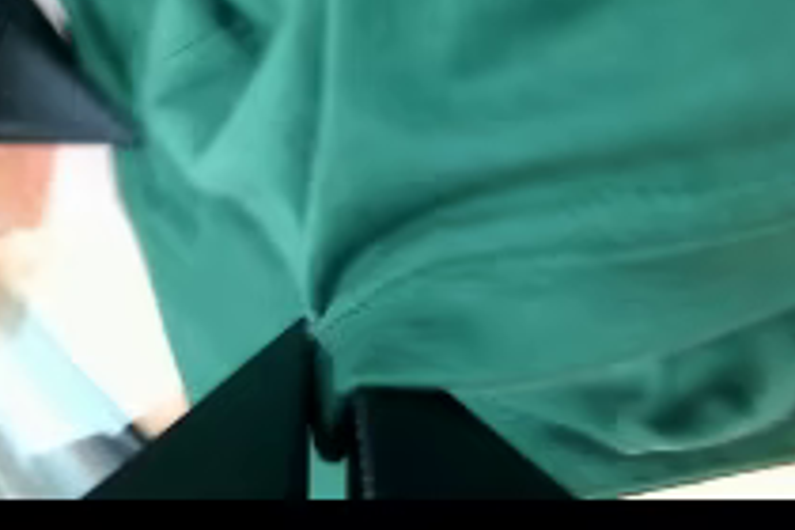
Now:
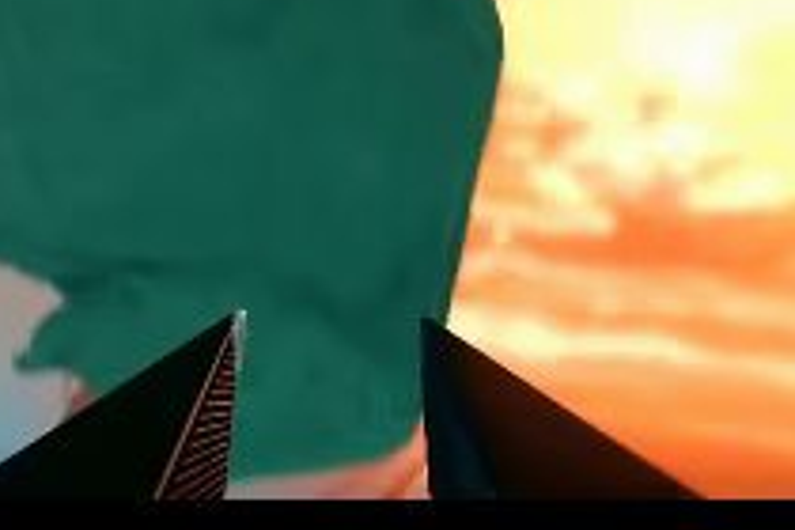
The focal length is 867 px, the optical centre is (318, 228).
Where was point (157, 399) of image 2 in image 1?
on the gripper
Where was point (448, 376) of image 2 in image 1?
on the gripper
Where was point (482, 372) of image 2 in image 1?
on the gripper
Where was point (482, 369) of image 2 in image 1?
on the gripper
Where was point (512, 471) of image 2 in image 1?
on the gripper
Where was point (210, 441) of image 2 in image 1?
on the gripper
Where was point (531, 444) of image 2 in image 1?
on the gripper
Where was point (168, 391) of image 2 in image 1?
on the gripper
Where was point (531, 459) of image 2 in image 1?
on the gripper
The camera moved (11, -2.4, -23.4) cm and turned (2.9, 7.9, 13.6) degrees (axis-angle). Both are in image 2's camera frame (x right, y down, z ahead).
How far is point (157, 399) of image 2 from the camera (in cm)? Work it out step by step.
In image 1: it moves with the camera, so can't triangulate
Depth by eye ≈ 12.7 cm
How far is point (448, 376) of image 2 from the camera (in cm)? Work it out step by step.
In image 1: it moves with the camera, so can't triangulate
Depth by eye ≈ 14.1 cm
